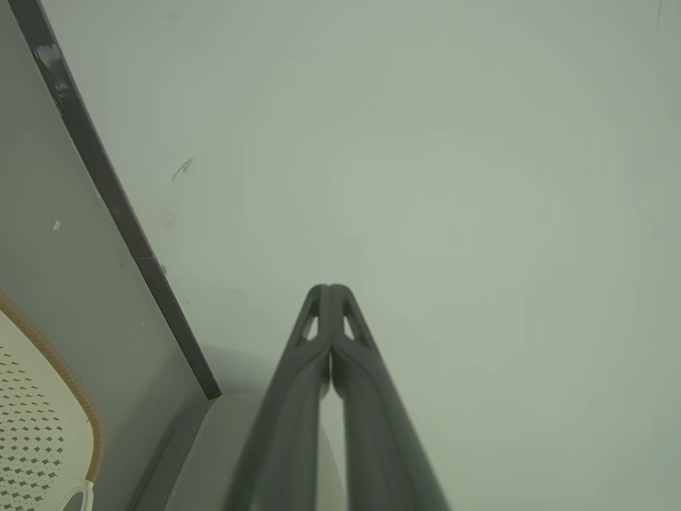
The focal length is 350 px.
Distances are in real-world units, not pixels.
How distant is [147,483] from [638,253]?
0.945 metres

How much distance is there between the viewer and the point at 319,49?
1.511ft

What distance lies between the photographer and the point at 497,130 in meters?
0.488

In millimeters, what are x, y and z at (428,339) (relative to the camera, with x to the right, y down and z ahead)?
(178, 168, 704)

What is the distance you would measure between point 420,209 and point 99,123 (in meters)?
0.537

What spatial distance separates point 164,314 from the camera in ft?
2.440

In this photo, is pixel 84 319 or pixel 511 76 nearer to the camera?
pixel 511 76

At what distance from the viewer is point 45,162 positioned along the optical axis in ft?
1.647

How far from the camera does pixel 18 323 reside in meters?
0.338

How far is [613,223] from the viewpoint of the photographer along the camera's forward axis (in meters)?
0.530

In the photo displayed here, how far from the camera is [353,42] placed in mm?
452

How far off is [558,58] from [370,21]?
245mm

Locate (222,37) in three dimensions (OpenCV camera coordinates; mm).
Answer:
(-162, -301, 464)

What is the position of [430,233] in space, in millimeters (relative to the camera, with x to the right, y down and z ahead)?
(152, -36, 584)

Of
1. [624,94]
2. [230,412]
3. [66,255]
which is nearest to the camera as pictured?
[624,94]

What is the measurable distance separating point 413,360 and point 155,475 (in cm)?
54.1

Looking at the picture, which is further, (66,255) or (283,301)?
(283,301)

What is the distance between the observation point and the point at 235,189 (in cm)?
58.0

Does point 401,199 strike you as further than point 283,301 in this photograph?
No

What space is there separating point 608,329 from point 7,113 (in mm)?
1022

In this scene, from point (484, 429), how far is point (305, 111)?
804 millimetres

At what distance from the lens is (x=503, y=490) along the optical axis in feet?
3.154

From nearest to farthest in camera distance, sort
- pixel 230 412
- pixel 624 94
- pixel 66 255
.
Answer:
pixel 624 94 < pixel 66 255 < pixel 230 412
